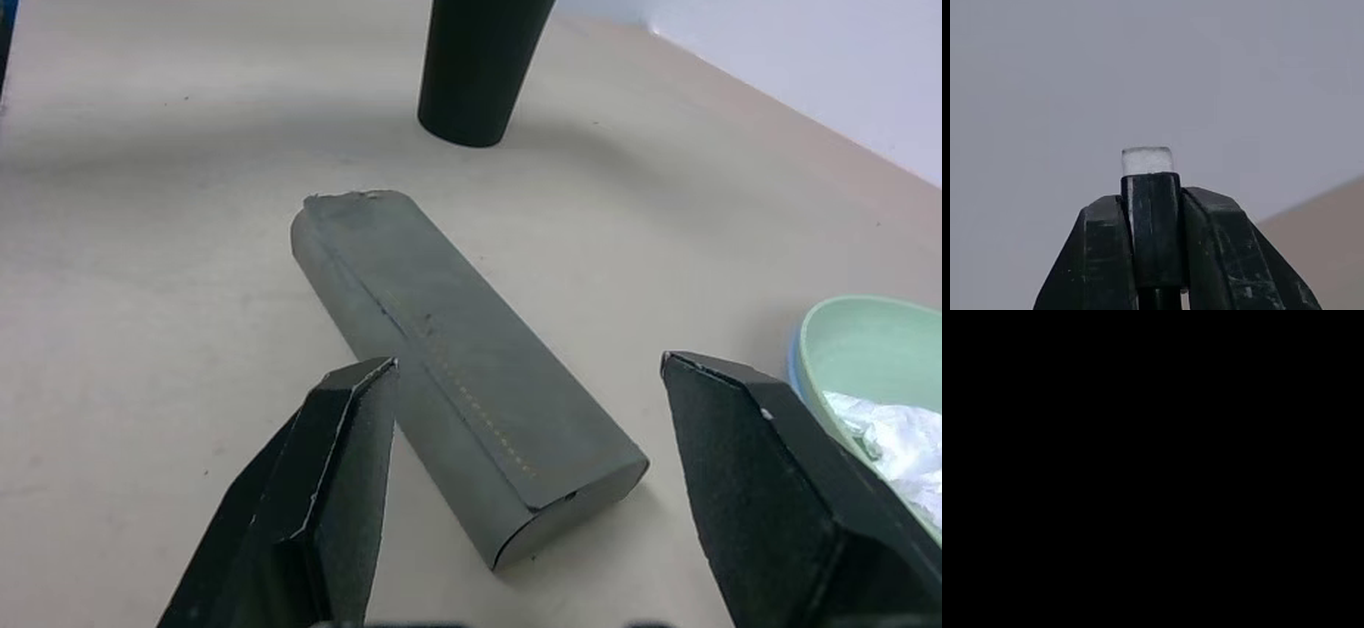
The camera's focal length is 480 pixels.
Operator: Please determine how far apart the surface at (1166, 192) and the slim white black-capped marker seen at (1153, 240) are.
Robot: 10 mm.
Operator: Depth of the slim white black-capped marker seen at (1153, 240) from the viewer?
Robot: 90 mm.
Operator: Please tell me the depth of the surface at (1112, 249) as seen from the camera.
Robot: 74 mm.
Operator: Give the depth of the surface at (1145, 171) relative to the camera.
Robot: 100 mm.
